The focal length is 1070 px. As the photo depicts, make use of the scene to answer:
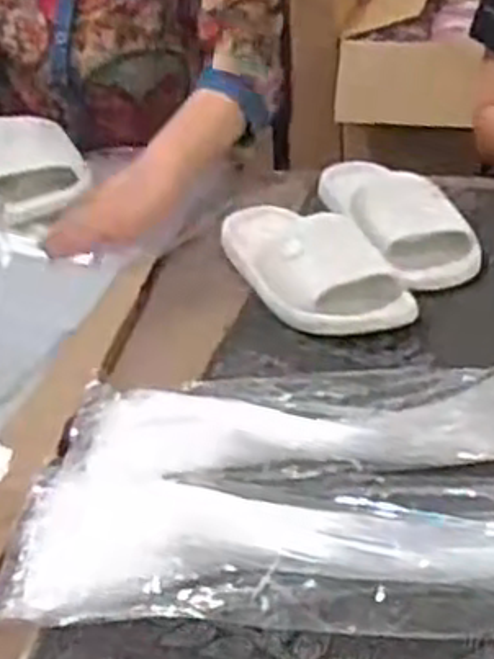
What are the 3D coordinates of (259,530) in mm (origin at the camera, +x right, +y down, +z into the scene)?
(8, 130, 687)

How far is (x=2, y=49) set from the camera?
1.420 meters

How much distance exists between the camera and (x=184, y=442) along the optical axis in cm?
76.1

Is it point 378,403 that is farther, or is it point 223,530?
point 378,403

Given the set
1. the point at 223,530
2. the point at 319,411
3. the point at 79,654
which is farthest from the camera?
the point at 319,411

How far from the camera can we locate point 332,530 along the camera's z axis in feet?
2.235

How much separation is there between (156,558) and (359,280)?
0.341 m

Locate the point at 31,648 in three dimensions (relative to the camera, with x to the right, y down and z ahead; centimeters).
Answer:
(-12.4, 18.5, 62.7)

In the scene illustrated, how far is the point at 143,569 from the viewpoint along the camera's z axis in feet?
2.156

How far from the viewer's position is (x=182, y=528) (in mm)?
685

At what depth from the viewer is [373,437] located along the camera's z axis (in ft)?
2.511

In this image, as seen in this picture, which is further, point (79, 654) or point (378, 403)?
point (378, 403)

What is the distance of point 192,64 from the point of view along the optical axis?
54.29 inches

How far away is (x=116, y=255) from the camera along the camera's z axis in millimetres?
1062

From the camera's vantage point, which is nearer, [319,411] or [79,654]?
[79,654]

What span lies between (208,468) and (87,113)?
0.751m

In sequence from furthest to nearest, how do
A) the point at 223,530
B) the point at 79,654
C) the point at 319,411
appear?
the point at 319,411, the point at 223,530, the point at 79,654

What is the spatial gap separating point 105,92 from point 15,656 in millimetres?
899

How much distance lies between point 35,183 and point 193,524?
637 mm

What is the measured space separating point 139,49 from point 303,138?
1.089 meters

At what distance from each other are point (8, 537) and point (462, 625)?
0.292m

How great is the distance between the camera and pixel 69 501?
2.341 ft

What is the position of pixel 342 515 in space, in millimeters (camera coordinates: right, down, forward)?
(63, 123, 696)
